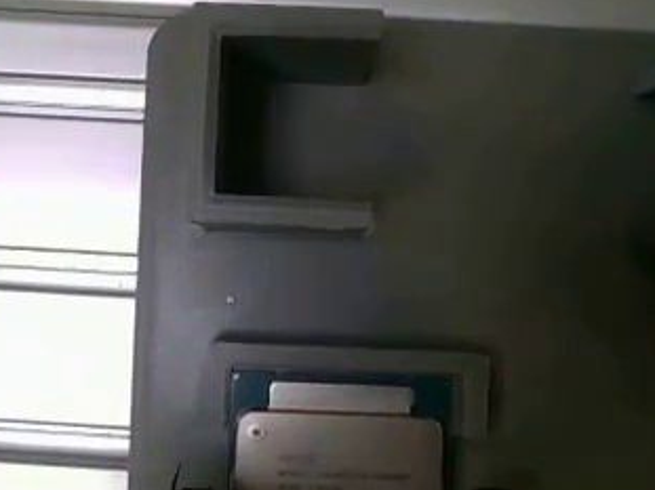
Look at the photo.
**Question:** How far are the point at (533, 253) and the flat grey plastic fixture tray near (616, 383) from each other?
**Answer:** 3.4 centimeters.

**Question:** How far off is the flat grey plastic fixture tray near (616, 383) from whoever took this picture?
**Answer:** 18.5 centimeters.

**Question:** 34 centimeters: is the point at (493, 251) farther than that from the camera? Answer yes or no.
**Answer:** No.

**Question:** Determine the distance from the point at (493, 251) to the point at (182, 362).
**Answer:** 7.2 centimeters.

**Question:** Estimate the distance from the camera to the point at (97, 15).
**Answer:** 18.8 centimeters.

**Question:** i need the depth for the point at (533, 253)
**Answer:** 18.4 centimeters.

